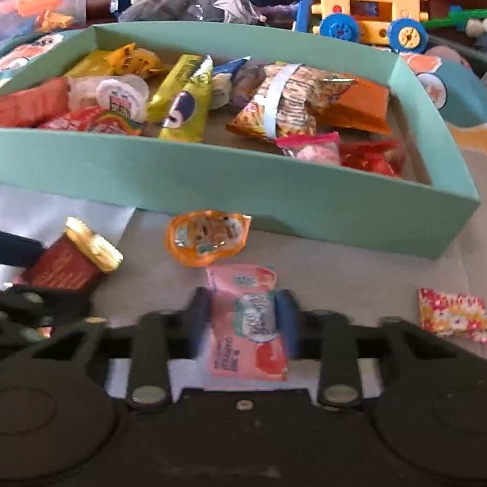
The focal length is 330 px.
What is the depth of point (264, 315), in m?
0.129
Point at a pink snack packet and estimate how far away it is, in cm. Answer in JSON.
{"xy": [247, 324], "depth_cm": 12.7}
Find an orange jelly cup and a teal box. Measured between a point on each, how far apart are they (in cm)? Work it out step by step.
Orange jelly cup: pixel (206, 237), depth ≈ 18.0 cm
Teal box: pixel (276, 188), depth ≈ 17.4 cm
Difference in the image plane ≈ 4.6 cm
Depth difference = 18.0 − 17.4 = 0.6 cm
Distance = √(difference in the image plane² + depth difference²) = √(4.6² + 0.6²) = 4.6 cm
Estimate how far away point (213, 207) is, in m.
0.194
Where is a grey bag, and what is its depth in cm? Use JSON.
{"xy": [191, 3], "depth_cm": 52.9}
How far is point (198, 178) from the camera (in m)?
0.178
